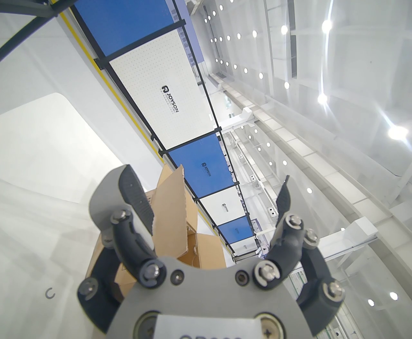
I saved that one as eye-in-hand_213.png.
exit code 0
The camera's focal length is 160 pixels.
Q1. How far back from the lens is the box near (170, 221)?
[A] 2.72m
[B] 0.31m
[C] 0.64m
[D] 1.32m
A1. [B] 0.31m

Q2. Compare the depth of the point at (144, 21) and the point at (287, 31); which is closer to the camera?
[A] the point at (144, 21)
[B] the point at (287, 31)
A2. [A] the point at (144, 21)

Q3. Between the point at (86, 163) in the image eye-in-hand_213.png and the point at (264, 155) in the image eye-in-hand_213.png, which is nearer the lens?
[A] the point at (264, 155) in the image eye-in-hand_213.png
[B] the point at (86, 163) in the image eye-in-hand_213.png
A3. [B] the point at (86, 163) in the image eye-in-hand_213.png

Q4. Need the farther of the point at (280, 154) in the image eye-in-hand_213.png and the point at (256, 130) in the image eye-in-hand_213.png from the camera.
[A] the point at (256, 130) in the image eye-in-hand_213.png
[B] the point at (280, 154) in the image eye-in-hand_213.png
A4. [A] the point at (256, 130) in the image eye-in-hand_213.png

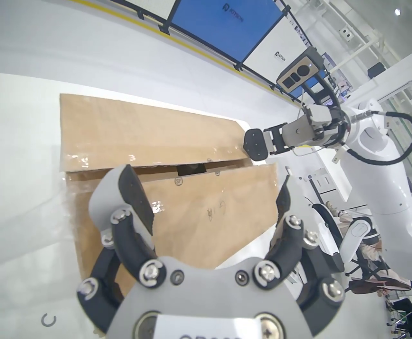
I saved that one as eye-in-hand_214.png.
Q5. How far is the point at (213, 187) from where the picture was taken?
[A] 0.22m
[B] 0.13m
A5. [A] 0.22m

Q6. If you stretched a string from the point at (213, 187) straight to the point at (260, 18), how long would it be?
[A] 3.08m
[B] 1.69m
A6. [A] 3.08m

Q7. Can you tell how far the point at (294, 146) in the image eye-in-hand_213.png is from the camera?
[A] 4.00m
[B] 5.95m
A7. [B] 5.95m

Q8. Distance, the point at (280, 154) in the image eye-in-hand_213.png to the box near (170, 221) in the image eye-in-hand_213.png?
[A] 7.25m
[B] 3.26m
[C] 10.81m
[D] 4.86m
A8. [A] 7.25m

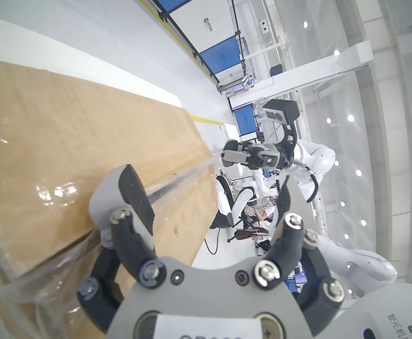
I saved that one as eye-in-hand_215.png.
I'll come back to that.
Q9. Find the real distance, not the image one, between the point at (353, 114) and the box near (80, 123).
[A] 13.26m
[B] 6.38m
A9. [B] 6.38m

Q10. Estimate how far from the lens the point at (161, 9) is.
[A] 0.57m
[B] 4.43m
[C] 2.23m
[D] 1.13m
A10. [C] 2.23m

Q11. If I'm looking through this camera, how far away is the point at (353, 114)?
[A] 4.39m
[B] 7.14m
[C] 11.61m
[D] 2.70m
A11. [A] 4.39m

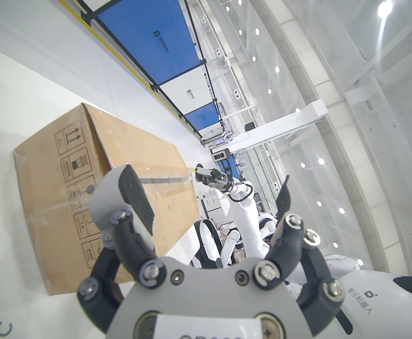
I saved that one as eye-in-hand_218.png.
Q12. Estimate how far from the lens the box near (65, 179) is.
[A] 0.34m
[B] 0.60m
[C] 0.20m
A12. [C] 0.20m

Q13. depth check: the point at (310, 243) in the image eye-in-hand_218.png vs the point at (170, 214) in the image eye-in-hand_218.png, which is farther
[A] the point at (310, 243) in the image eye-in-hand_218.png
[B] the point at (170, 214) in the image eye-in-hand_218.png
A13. [B] the point at (170, 214) in the image eye-in-hand_218.png

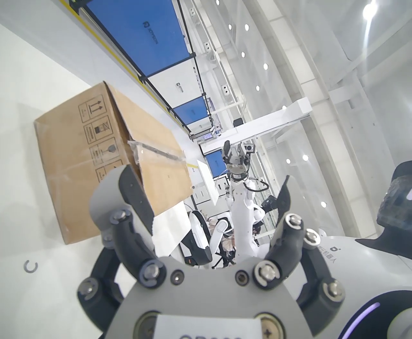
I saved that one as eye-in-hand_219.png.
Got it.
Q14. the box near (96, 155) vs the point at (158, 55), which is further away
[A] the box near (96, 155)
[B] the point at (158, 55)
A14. [B] the point at (158, 55)

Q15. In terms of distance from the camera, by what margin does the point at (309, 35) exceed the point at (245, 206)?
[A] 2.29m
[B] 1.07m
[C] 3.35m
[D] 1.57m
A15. [C] 3.35m

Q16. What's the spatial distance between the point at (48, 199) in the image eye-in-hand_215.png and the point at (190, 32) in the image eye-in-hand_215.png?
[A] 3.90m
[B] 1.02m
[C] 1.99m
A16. [A] 3.90m

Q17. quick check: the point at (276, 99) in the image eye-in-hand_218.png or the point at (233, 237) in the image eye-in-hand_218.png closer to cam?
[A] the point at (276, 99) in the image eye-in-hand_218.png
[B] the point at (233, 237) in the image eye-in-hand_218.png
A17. [B] the point at (233, 237) in the image eye-in-hand_218.png

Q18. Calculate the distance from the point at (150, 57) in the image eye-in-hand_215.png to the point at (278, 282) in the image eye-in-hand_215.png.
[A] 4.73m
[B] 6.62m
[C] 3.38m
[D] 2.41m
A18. [D] 2.41m

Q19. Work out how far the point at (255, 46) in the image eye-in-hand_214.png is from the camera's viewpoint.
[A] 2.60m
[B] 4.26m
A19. [A] 2.60m

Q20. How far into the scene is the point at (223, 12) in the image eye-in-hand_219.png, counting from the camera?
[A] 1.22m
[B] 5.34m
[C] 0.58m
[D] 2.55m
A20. [B] 5.34m

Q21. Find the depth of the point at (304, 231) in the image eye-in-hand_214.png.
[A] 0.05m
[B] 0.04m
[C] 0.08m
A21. [C] 0.08m

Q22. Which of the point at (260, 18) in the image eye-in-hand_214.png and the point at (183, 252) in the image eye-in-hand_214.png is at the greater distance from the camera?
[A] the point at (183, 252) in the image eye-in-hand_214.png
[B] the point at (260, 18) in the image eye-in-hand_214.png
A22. [B] the point at (260, 18) in the image eye-in-hand_214.png

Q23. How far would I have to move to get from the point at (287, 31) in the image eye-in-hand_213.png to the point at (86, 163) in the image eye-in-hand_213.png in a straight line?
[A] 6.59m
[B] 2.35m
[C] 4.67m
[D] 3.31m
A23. [A] 6.59m

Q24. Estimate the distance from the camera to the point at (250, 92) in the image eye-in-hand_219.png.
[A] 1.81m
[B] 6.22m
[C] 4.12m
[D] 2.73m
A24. [B] 6.22m

